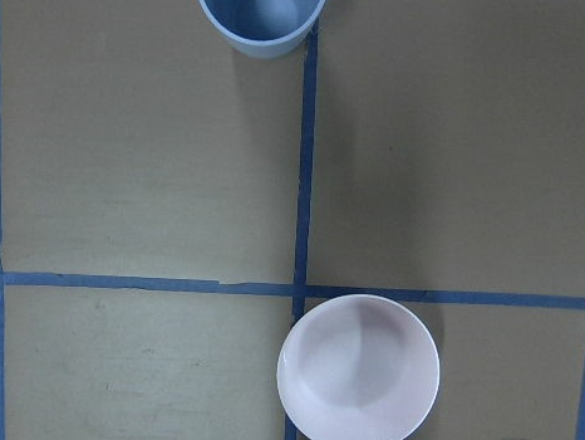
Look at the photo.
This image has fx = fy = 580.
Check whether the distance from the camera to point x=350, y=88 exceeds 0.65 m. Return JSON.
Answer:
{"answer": false}
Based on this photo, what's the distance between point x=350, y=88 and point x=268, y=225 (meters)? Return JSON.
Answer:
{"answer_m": 0.122}
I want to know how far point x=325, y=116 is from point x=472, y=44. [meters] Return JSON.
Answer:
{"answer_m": 0.122}
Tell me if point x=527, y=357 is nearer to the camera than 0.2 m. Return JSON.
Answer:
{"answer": false}
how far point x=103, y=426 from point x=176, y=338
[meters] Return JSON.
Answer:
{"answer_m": 0.097}
